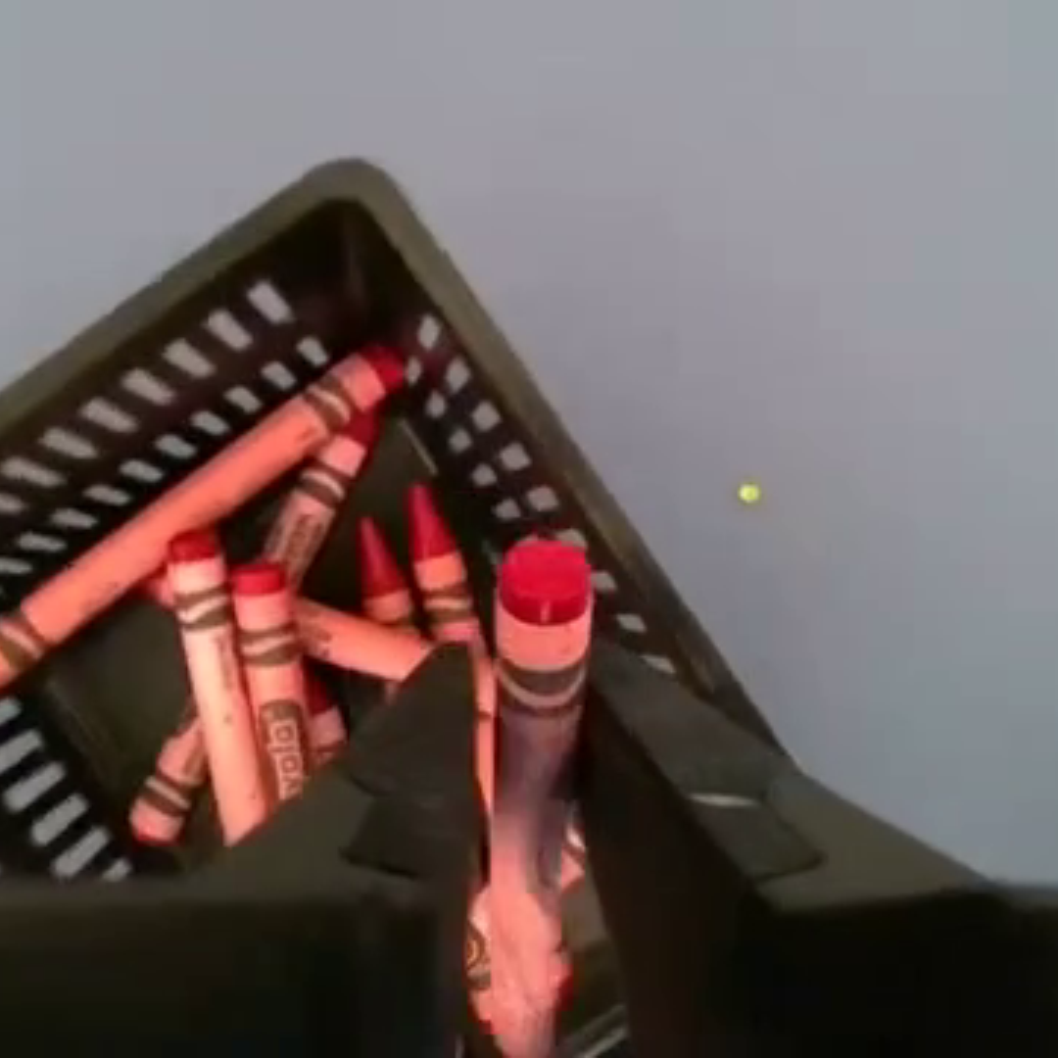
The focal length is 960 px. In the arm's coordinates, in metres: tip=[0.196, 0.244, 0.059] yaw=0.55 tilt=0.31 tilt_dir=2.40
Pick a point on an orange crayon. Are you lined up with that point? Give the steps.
Orange crayon: at (263, 601)
Going straight down, the gripper lands at: (530, 601)
Error right in the picture ≈ -0.041 m
Error up in the picture ≈ 0.004 m
Picture right, in the arm's axes = (cos(yaw), sin(yaw)) = (cos(0.55), sin(0.55)) = (0.853, 0.523)
Picture up, in the arm's axes = (-sin(yaw), cos(yaw)) = (-0.523, 0.853)
Move = error right · picture right + error up · picture up = -0.041 · (0.853, 0.523) + 0.004 · (-0.523, 0.853) = (-0.037, -0.018) m
Goal = tip + move = (0.196, 0.244) + (-0.037, -0.018) = (0.159, 0.226) m
Distance to move = √((-0.037)² + (-0.018)²) = 0.041 m
Lined up (within 0.02 m)? 0.041 ≥ 0.02, so no
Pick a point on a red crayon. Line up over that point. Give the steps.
Red crayon: at (310, 509)
Going straight down, the gripper lands at: (530, 601)
Error right in the picture ≈ -0.036 m
Error up in the picture ≈ 0.018 m
Picture right, in the arm's axes = (cos(yaw), sin(yaw)) = (cos(0.55), sin(0.55)) = (0.853, 0.523)
Picture up, in the arm's axes = (-sin(yaw), cos(yaw)) = (-0.523, 0.853)
Move = error right · picture right + error up · picture up = -0.036 · (0.853, 0.523) + 0.018 · (-0.523, 0.853) = (-0.040, -0.003) m
Goal = tip + move = (0.196, 0.244) + (-0.040, -0.003) = (0.156, 0.241) m
Distance to move = √((-0.040)² + (-0.003)²) = 0.040 m
Lined up before moving (within 0.02 m)? 0.040 ≥ 0.02, so no
